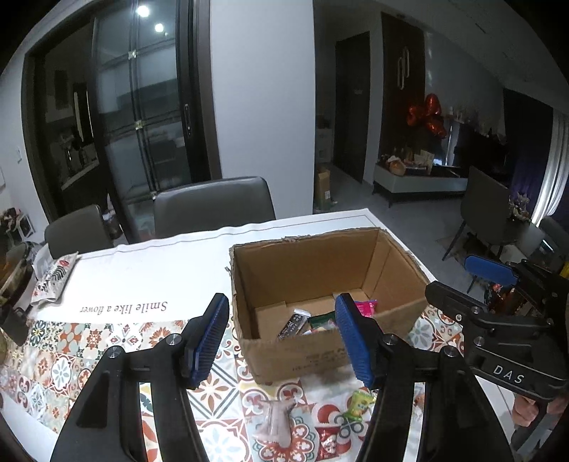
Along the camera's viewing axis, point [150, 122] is 1016 millimetres out.
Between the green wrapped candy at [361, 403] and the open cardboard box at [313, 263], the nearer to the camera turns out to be the green wrapped candy.
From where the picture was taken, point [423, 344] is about 293 millimetres away.
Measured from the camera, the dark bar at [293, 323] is 327 millimetres away.
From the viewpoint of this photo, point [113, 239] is 1754 millimetres away.
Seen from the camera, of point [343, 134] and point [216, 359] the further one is point [343, 134].
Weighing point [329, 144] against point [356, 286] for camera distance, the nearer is point [356, 286].
